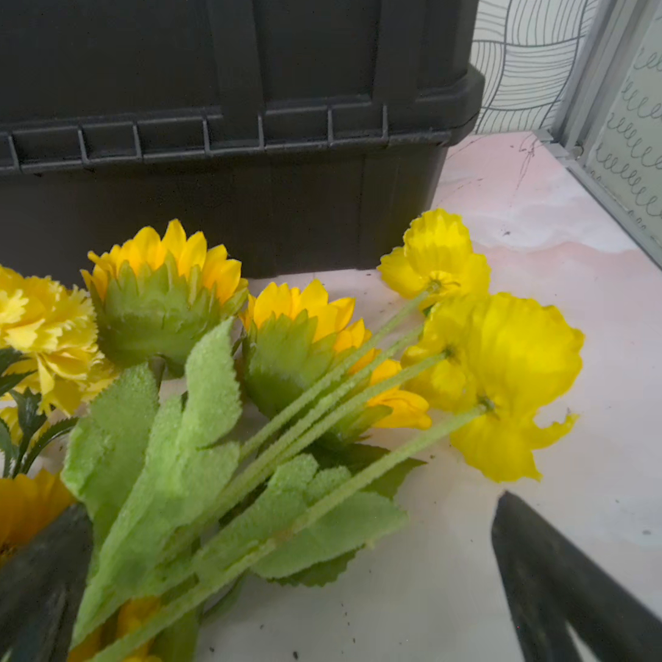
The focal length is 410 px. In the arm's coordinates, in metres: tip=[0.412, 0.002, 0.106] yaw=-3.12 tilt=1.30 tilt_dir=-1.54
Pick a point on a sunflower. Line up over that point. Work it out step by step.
Sunflower: pixel (167, 287)
Where the gripper would land: (299, 619)
Error right in the picture ≈ -0.055 m
Error up in the picture ≈ 0.099 m
Picture right, in the arm's axes = (cos(yaw), sin(yaw)) = (cos(-3.12), sin(-3.12)) = (-1.000, -0.022)
Picture up, in the arm's axes = (-sin(yaw), cos(yaw)) = (0.022, -1.000)
Move = error right * picture right + error up * picture up = -0.055 * (-1.000, -0.022) + 0.099 * (0.022, -1.000) = (0.057, -0.098) m
Target = tip + move = (0.412, 0.002) + (0.057, -0.098) = (0.469, -0.096) m
Length of the move = sqrt(0.057^2 + (-0.098)^2) = 0.113 m
Lined up to begin with (within 0.02 m)? 0.113 >= 0.02, so no
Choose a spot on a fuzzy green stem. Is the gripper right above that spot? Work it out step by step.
Fuzzy green stem: pixel (395, 459)
Where the gripper would land: (299, 619)
Error right in the picture ≈ 0.034 m
Error up in the picture ≈ 0.027 m
Picture right, in the arm's axes = (cos(yaw), sin(yaw)) = (cos(-3.12), sin(-3.12)) = (-1.000, -0.022)
Picture up, in the arm's axes = (-sin(yaw), cos(yaw)) = (0.022, -1.000)
Move = error right * picture right + error up * picture up = 0.034 * (-1.000, -0.022) + 0.027 * (0.022, -1.000) = (-0.033, -0.028) m
Target = tip + move = (0.412, 0.002) + (-0.033, -0.028) = (0.379, -0.026) m
Length of the move = sqrt((-0.033)^2 + (-0.028)^2) = 0.043 m
Lined up (within 0.02 m)? 0.043 >= 0.02, so no
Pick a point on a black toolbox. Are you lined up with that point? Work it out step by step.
Black toolbox: pixel (25, 94)
Where the gripper would land: (299, 619)
Error right in the picture ≈ -0.118 m
Error up in the picture ≈ 0.155 m
Picture right, in the arm's axes = (cos(yaw), sin(yaw)) = (cos(-3.12), sin(-3.12)) = (-1.000, -0.022)
Picture up, in the arm's axes = (-sin(yaw), cos(yaw)) = (0.022, -1.000)
Move = error right * picture right + error up * picture up = -0.118 * (-1.000, -0.022) + 0.155 * (0.022, -1.000) = (0.121, -0.152) m
Target = tip + move = (0.412, 0.002) + (0.121, -0.152) = (0.533, -0.150) m
Length of the move = sqrt(0.121^2 + (-0.152)^2) = 0.194 m
Lined up (within 0.02 m)? 0.194 >= 0.02, so no
